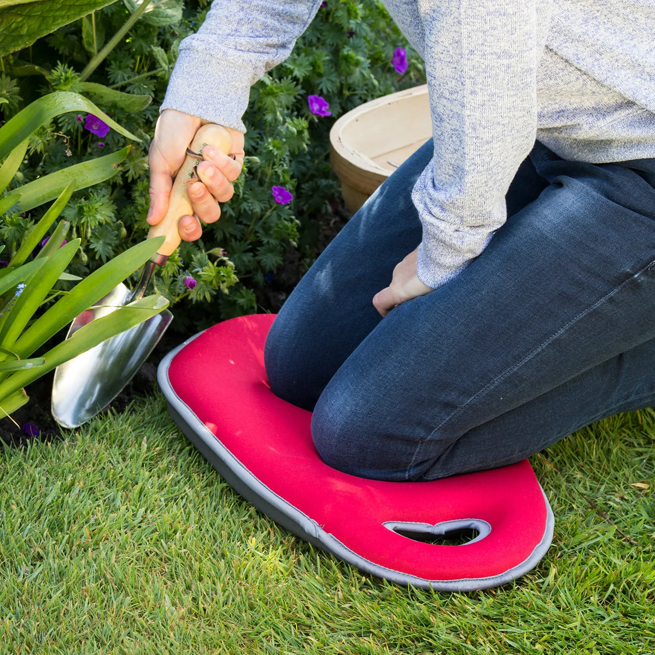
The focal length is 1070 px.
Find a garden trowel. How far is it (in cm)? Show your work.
Pixel: (138, 341)
Edges: (70, 425), (219, 126)
Apparent size = sqrt((219 - 70)^2 + (425 - 126)^2) = 334 px
Real size: about 32.8 cm
Depth = focal length * real size / apparent size = 1070 * 32.8 / 334 = 105.1 cm
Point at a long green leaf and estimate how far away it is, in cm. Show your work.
Pixel: (85, 295)
Edges: (15, 350), (161, 236)
Apparent size = sqrt((161 - 15)^2 + (350 - 236)^2) = 185 px
Real size: about 16.2 cm
Depth = focal length * real size / apparent size = 1070 * 16.2 / 185 = 93.7 cm
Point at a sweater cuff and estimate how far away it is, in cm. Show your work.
Pixel: (209, 89)
Edges: (171, 73), (247, 104)
Apparent size = sqrt((247 - 171)^2 + (104 - 73)^2) = 82 px
Real size: about 7.5 cm
Depth = focal length * real size / apparent size = 1070 * 7.5 / 82 = 97.9 cm
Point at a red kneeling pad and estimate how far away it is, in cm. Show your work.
Pixel: (338, 498)
Edges: (158, 373), (528, 570)
Apparent size = sqrt((528 - 158)^2 + (570 - 373)^2) = 419 px
Real size: about 37.6 cm
Depth = focal length * real size / apparent size = 1070 * 37.6 / 419 = 96.0 cm
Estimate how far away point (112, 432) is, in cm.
105.4
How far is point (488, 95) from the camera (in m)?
0.806
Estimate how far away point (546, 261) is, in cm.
89.5
